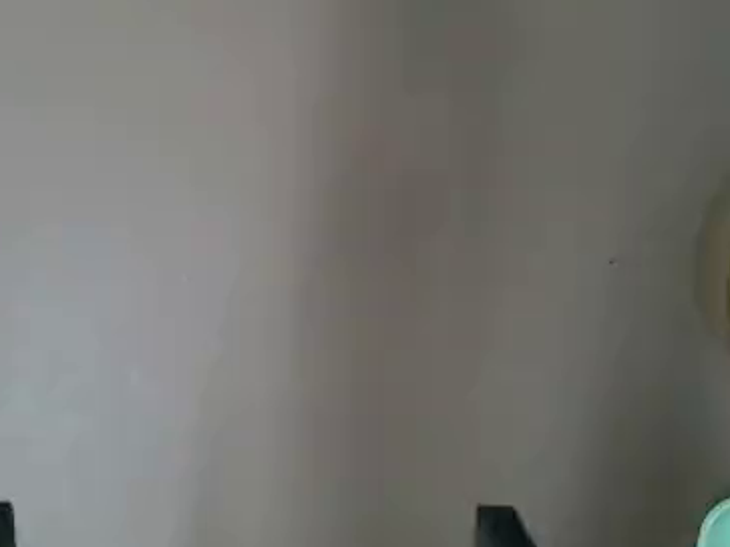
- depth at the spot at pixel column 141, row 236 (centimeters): 53.1
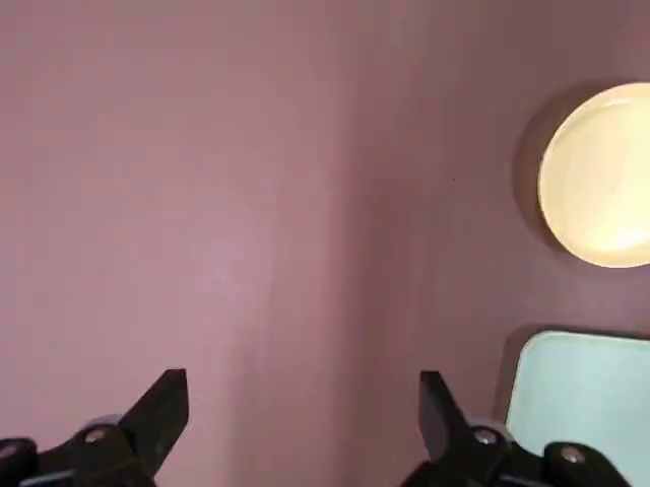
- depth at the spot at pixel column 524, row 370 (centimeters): 44.9
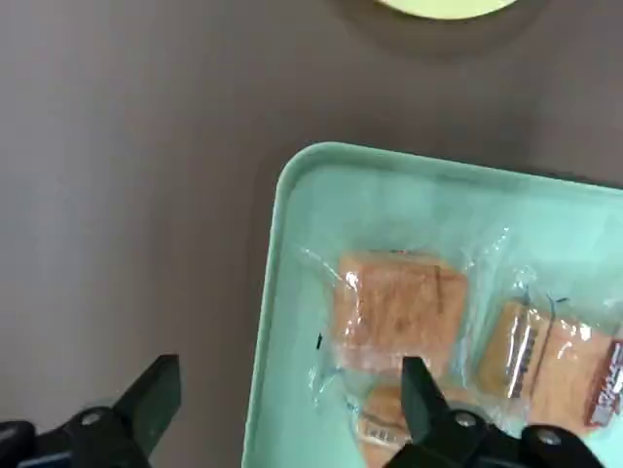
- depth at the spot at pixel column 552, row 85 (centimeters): 25.7
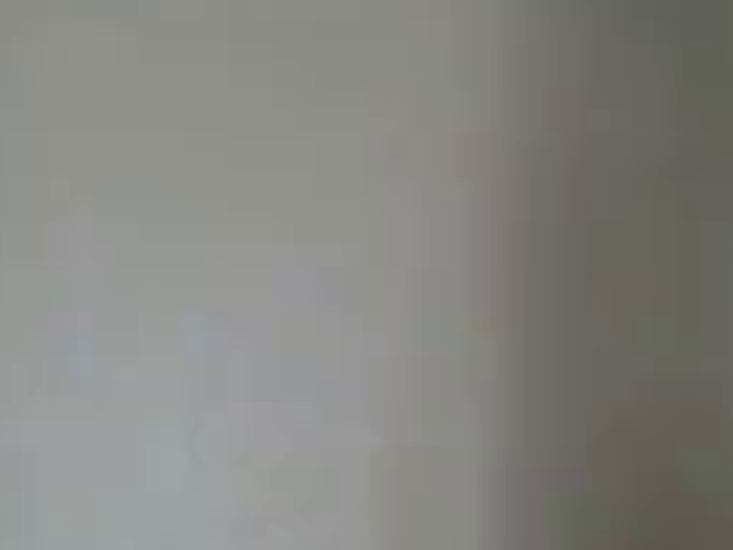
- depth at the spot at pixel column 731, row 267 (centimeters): 58.7
